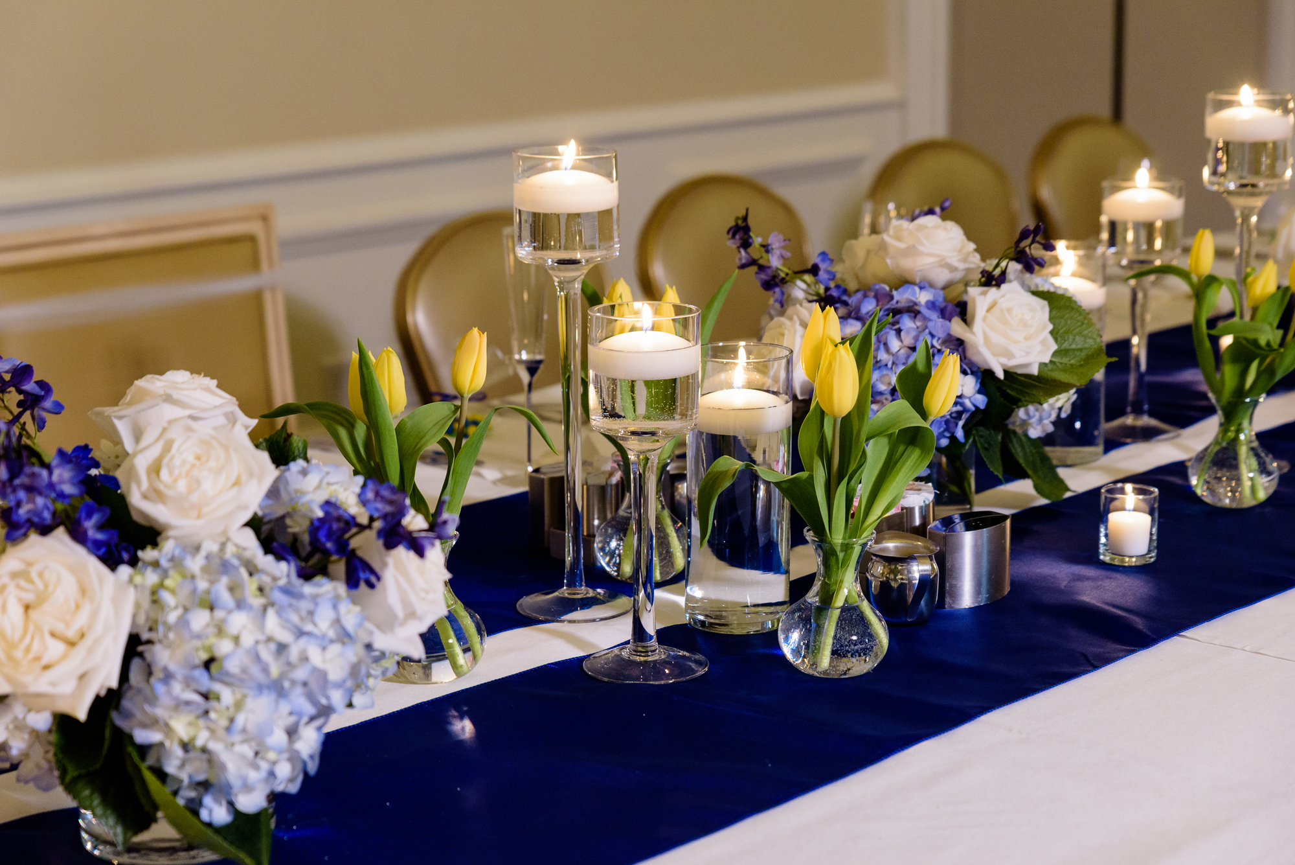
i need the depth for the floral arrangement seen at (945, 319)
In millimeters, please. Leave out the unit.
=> 1891
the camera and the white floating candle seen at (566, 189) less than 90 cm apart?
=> no
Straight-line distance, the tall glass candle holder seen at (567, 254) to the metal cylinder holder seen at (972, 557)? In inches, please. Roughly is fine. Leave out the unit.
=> 17
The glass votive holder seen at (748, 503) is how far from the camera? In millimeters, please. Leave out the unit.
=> 1763
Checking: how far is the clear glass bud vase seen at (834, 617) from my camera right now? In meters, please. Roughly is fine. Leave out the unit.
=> 1.68
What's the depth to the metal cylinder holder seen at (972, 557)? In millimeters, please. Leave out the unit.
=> 1816
